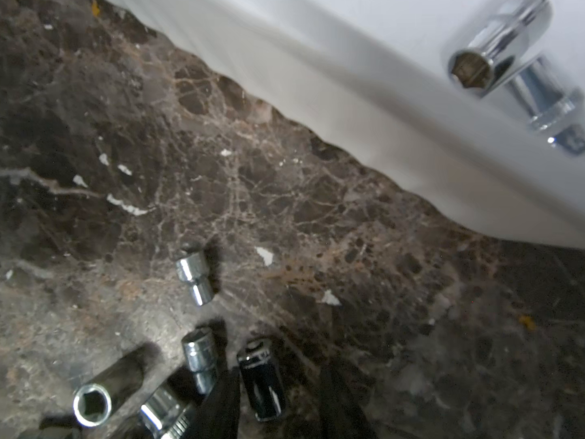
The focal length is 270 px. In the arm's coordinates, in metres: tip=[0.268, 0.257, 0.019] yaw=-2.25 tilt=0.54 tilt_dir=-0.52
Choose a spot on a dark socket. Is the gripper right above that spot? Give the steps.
Dark socket: at (262, 386)
Going straight down, the gripper lands at: (277, 379)
Error right in the image ≈ -0.005 m
Error up in the image ≈ -0.002 m
Image right, in the arm's axes = (cos(yaw), sin(yaw)) = (cos(-2.25), sin(-2.25)) = (-0.628, -0.778)
Image up, in the arm's axes = (-sin(yaw), cos(yaw)) = (0.778, -0.628)
Move = error right * image right + error up * image up = -0.005 * (-0.628, -0.778) + (-0.002) * (0.778, -0.628) = (0.002, 0.005) m
New position = tip + move = (0.268, 0.257) + (0.002, 0.005) = (0.270, 0.262) m
Length of the move = sqrt(0.002^2 + 0.005^2) = 0.005 m
Lined up (within 0.02 m)? 0.005 < 0.02, so yes
